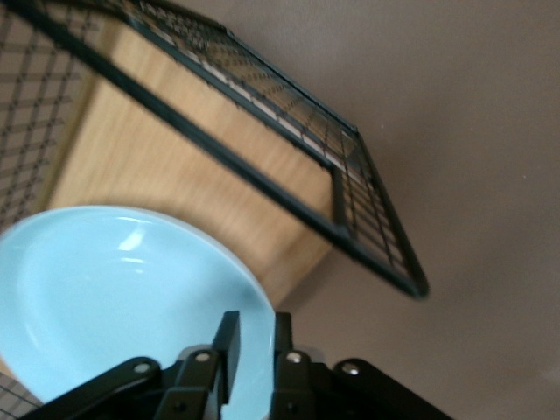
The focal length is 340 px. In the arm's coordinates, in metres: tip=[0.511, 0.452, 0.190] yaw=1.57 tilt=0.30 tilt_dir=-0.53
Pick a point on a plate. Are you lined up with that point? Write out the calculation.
Plate: pixel (106, 284)
Going straight down, the gripper lands at: (266, 311)
Offset right in the picture ≈ -0.091 m
Offset up in the picture ≈ 0.009 m
Picture right, in the arm's axes = (cos(yaw), sin(yaw)) = (cos(1.57), sin(1.57)) = (0.001, 1.000)
Picture up, in the arm's axes = (-sin(yaw), cos(yaw)) = (-1.000, 0.001)
Move = offset right * picture right + offset up * picture up = -0.091 * (0.001, 1.000) + 0.009 * (-1.000, 0.001) = (-0.009, -0.091) m
Target = tip + move = (0.511, 0.452) + (-0.009, -0.091) = (0.502, 0.361) m
Length of the move = sqrt((-0.009)^2 + (-0.091)^2) = 0.091 m
Lined up (within 0.02 m)? 0.091 >= 0.02, so no
